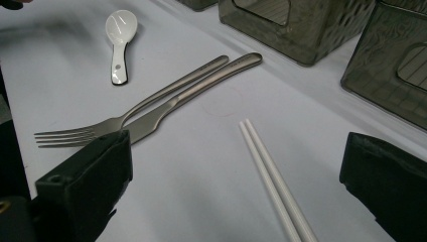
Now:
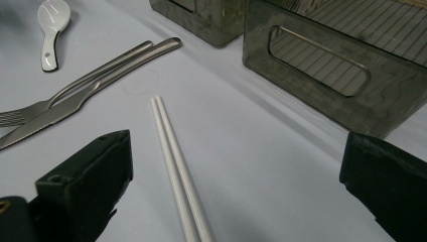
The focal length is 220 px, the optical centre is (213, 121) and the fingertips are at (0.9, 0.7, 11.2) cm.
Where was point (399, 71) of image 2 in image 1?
out of view
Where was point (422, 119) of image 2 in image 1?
out of view
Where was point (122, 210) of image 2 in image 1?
out of view
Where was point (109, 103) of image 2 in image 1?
[189, 124]
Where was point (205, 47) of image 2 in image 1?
[290, 65]
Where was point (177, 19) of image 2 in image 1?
[254, 33]
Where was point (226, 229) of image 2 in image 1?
out of view
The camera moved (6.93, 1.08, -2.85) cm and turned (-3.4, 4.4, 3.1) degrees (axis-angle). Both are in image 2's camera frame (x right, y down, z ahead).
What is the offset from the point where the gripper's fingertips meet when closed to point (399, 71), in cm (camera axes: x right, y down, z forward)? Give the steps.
In image 1: out of view, so can't triangulate
Depth ≈ 13.1 cm
Right of the camera = (x - centre x) * depth / focal length = (399 - 213) * 13.1 / 220 = 11.1 cm
Down from the camera = (y - centre y) * depth / focal length = (71 - 121) * 13.1 / 220 = -3.0 cm
From the fingertips = (right, down, depth) - fingertips = (11.1, -3.0, 13.1) - (0.9, 0.7, 11.2) = (10.2, -3.7, 1.9) cm
Between the fingers? no
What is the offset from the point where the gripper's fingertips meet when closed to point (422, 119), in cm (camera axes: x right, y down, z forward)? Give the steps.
In image 1: out of view, so can't triangulate
Depth ≈ 18.5 cm
Right of the camera ≈ 17.8 cm
Down from the camera ≈ -0.1 cm
From the fingertips = (right, down, depth) - fingertips = (17.8, -0.1, 18.5) - (0.9, 0.7, 11.2) = (16.9, -0.8, 7.3) cm
Between the fingers? no
